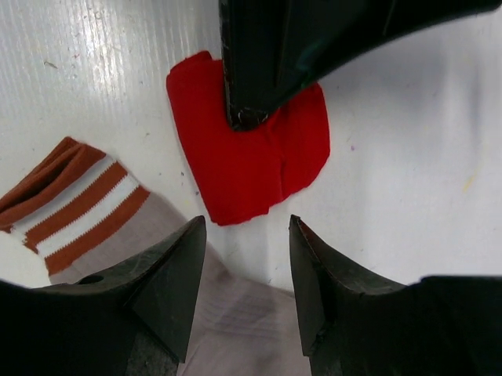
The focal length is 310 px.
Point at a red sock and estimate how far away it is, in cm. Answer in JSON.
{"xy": [246, 171], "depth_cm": 17.3}
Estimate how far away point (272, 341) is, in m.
0.214
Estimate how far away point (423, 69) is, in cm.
20.3
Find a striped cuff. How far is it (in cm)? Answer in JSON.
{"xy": [79, 196], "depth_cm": 17.5}
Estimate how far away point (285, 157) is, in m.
0.189
